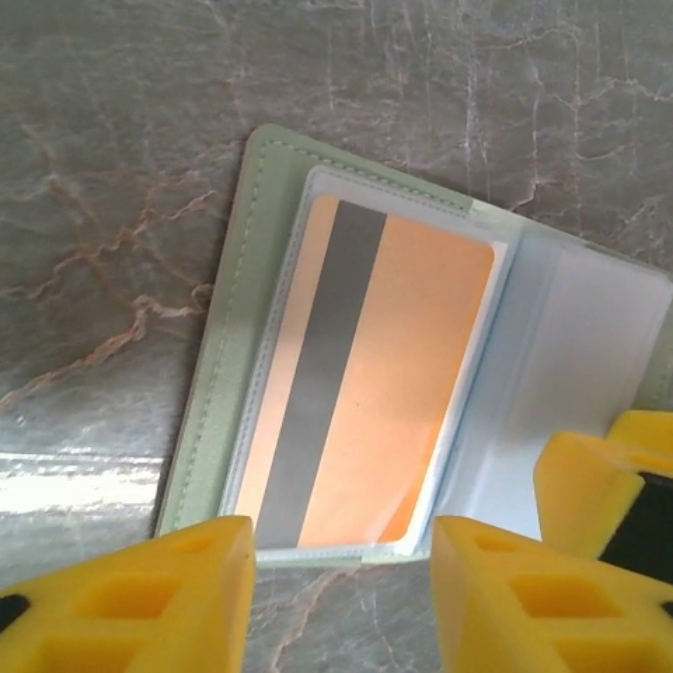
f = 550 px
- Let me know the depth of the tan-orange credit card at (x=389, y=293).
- roughly 13.1cm
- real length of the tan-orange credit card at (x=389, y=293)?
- roughly 8.6cm
